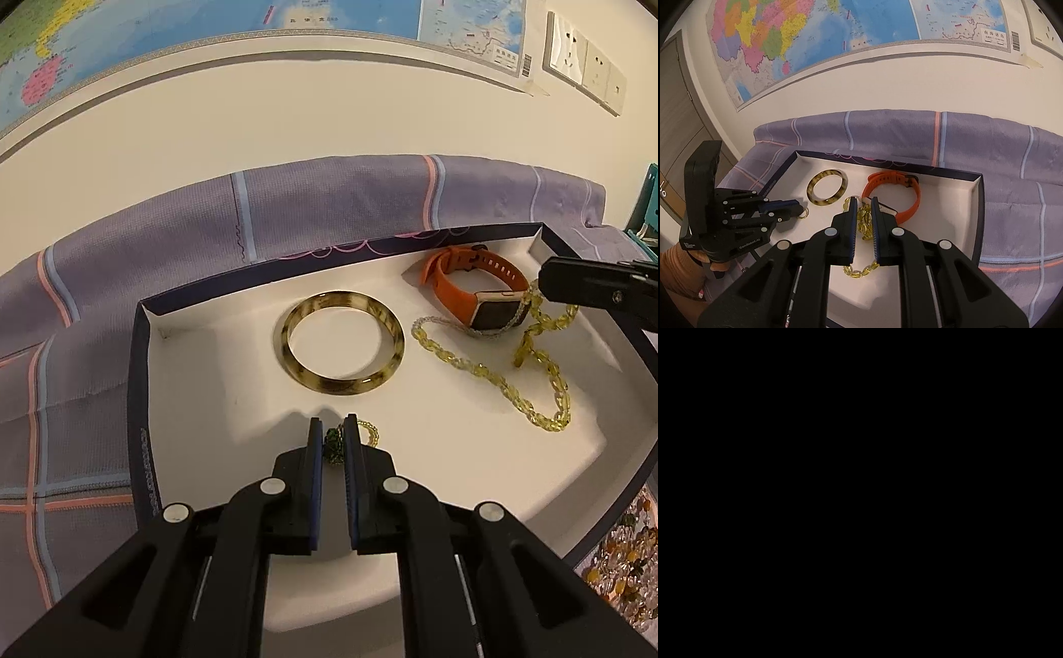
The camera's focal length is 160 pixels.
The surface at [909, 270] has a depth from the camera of 5.0 centimeters.
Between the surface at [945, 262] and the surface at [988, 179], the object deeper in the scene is the surface at [988, 179].
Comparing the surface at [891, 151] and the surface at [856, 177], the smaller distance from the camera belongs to the surface at [856, 177].
